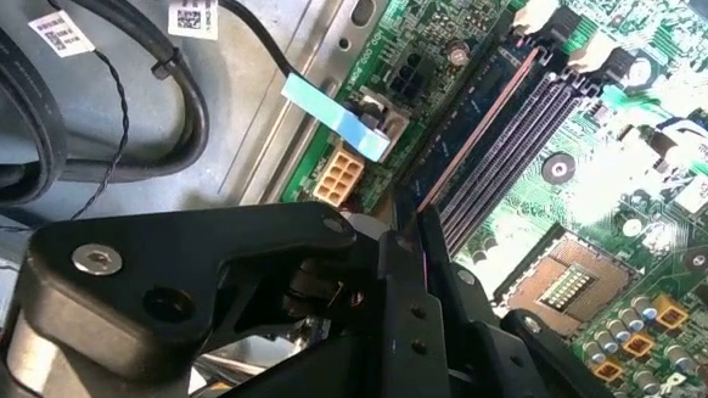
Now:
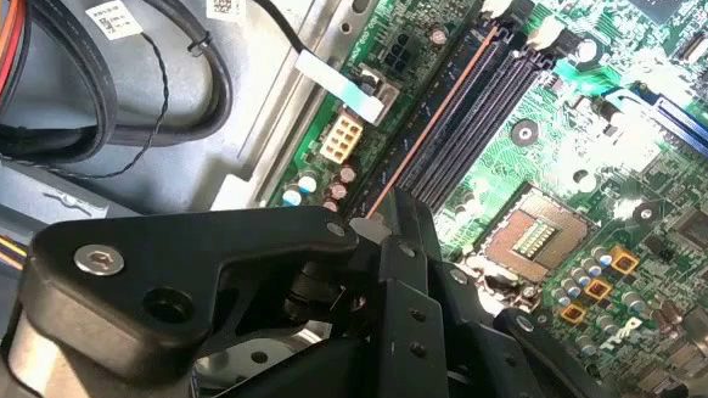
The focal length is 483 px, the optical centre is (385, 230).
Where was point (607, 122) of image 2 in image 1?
[659, 156]
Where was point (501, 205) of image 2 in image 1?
[528, 250]
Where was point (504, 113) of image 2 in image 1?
[536, 147]
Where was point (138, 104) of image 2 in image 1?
[99, 132]
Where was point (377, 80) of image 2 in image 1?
[382, 108]
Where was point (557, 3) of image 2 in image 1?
[605, 14]
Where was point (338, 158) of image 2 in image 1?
[335, 201]
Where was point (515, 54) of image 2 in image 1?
[551, 76]
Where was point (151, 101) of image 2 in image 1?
[114, 129]
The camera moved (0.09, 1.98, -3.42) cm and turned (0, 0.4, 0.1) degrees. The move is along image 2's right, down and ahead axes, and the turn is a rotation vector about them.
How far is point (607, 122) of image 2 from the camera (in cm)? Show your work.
Same point in image 1: (659, 156)
Lens distortion: small
Without the rotation = (659, 156) rotated by (0, -0.4, -0.1) degrees = (654, 156)
Disparity in x = 654 - 607 = 47 px
Pixels from centre = 654 - 385 = 269 px
Depth = (focal length · move right - pixels from centre · move ahead) / disparity = (483 · 0.09 - 269 · (-3.42)) / 47 = (43.47 - (-919.98)) / 47 = 963.45 / 47 = 20.5 cm
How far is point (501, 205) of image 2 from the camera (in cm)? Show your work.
Same point in image 1: (528, 250)
Lens distortion: small
Without the rotation = (528, 250) rotated by (0, -0.4, -0.1) degrees = (524, 250)
Disparity in y = 250 - 205 = 45 px
Pixels from centre = 250 - 230 = 20 px
Depth = (focal length · move down - pixels from centre · move ahead) / disparity = (483 · 1.98 - 20 · (-3.42)) / 45 = (956.34 - (-68.4)) / 45 = 1024.74 / 45 = 22.8 cm
